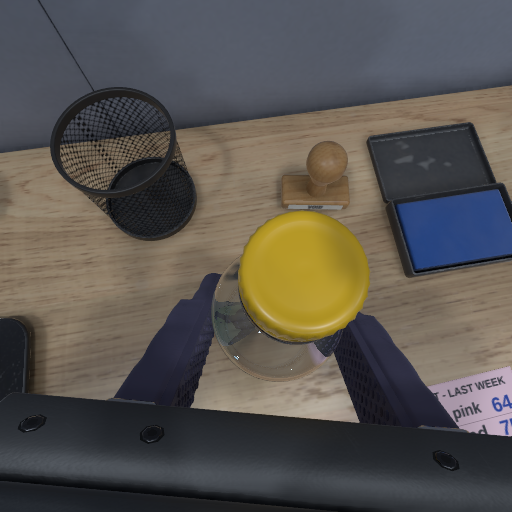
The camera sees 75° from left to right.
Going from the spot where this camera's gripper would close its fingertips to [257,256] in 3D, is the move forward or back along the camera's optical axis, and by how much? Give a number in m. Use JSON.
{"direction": "back", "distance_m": 0.130}

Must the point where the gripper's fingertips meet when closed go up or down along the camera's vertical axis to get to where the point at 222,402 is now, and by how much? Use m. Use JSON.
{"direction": "down", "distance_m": 0.093}

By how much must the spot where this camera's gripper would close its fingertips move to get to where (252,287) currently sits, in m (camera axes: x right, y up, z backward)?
(-0.011, 0.018, 0.133)

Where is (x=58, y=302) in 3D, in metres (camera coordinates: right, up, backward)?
(-0.171, -0.040, -0.287)

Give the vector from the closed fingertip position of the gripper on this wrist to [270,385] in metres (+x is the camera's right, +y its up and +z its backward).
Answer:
(0.001, -0.081, -0.065)

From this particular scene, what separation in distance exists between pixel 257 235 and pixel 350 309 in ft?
0.088

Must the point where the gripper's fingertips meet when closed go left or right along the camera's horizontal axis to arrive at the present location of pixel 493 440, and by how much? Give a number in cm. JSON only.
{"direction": "right", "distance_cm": 4.1}

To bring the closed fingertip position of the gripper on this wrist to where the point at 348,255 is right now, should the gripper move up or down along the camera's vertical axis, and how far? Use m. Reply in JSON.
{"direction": "up", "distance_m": 0.025}

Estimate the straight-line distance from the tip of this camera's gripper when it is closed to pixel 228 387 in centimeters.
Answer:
10.9

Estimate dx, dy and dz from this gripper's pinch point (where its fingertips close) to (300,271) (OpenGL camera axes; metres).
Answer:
(0.000, 0.022, 0.131)

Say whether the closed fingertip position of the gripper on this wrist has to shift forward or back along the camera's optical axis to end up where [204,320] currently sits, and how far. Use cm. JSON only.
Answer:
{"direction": "back", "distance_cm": 6.6}

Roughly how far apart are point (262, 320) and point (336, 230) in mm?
27

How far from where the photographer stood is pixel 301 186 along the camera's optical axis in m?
0.301

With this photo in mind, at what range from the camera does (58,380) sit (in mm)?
270

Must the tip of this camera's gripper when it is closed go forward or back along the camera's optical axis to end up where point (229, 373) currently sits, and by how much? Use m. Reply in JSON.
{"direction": "forward", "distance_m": 0.067}

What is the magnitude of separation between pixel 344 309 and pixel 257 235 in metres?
0.026

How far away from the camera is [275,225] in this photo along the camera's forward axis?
78 millimetres

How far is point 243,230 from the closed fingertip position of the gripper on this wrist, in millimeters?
114

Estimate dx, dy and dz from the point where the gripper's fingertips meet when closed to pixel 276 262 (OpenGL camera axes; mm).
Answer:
(-6, 24, 131)

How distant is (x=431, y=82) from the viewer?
0.334 metres
